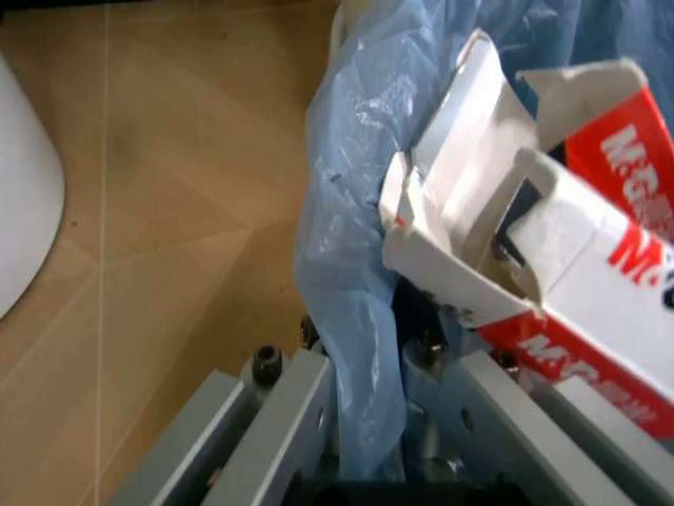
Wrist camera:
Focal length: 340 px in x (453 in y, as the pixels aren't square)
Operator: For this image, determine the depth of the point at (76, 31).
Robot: Approximately 24 inches
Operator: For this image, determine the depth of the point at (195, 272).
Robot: Approximately 18 inches
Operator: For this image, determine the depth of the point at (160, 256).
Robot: Approximately 18 inches
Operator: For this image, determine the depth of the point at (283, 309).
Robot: Approximately 18 inches
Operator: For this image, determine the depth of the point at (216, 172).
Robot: Approximately 21 inches
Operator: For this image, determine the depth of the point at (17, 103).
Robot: Approximately 16 inches
